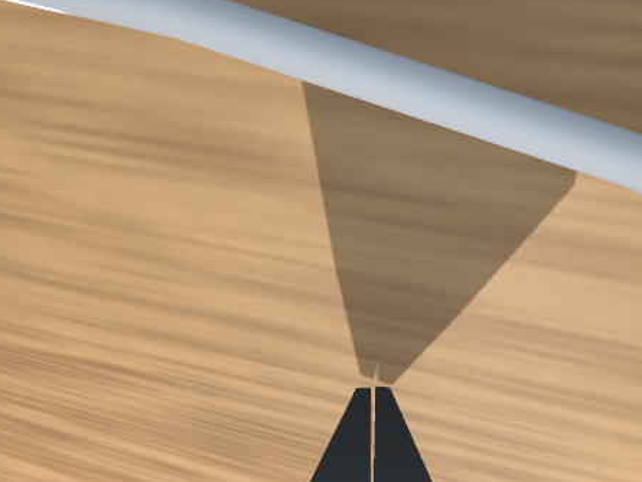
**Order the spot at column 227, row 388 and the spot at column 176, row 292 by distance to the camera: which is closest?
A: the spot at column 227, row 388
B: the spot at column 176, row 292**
B

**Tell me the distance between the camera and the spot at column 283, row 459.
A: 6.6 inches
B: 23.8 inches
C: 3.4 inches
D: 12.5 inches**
A

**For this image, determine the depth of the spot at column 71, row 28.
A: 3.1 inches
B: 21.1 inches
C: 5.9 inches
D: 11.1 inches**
A

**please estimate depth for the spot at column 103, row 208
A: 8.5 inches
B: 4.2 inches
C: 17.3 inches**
B

